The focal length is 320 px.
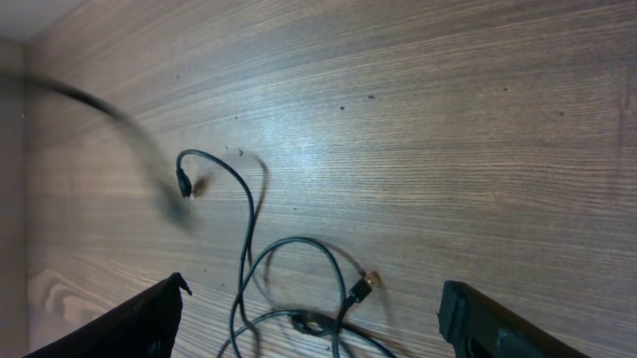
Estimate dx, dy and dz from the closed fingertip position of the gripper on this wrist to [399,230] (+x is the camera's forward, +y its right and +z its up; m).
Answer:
(0.209, 0.080, -0.014)

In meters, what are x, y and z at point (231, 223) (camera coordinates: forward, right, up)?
(0.421, -0.109, -0.059)

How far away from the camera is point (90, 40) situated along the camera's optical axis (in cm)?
62.1

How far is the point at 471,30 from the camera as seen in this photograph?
270 millimetres

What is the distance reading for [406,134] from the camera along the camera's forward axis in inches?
11.81

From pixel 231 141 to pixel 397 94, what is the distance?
0.222 m

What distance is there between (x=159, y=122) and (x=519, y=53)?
18.74 inches

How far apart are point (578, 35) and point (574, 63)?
2.0cm

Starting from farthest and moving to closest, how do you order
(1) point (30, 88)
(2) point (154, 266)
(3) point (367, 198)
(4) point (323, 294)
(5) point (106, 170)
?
(1) point (30, 88), (5) point (106, 170), (2) point (154, 266), (4) point (323, 294), (3) point (367, 198)

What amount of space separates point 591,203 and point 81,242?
799 millimetres

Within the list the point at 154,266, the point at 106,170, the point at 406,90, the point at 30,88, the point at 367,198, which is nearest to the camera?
the point at 406,90

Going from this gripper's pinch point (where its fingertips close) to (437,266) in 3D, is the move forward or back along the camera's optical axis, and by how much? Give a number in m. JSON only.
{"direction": "forward", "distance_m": 0.191}

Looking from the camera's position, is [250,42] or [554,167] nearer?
[554,167]

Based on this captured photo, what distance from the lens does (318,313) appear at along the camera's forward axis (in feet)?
1.153

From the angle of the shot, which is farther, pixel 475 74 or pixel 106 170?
pixel 106 170

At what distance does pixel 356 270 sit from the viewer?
32.7cm

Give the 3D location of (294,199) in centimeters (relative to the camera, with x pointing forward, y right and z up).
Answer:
(36.8, -2.4, -2.4)

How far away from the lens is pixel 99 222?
60.6 centimetres

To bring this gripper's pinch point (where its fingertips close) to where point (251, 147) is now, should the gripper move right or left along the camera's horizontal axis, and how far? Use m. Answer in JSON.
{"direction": "left", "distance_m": 0.079}

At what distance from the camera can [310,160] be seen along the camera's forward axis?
1.169 ft

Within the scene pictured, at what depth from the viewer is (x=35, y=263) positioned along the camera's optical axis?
77.3 cm

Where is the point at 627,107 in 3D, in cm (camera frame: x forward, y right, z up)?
(22.0, 21.5, 4.8)

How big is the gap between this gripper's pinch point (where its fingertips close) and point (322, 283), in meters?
0.266

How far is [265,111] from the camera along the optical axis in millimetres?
390

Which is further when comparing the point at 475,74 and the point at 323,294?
the point at 323,294

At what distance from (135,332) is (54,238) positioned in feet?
2.790

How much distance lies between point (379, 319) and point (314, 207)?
131 millimetres
